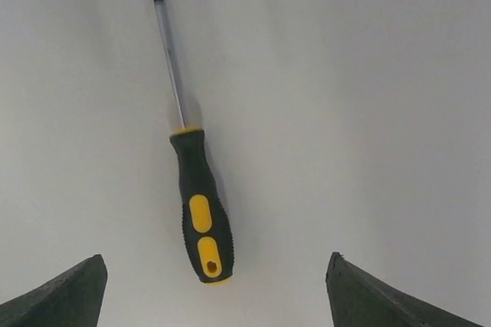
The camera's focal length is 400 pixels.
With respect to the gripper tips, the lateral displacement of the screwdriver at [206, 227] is 0.2 inches left.
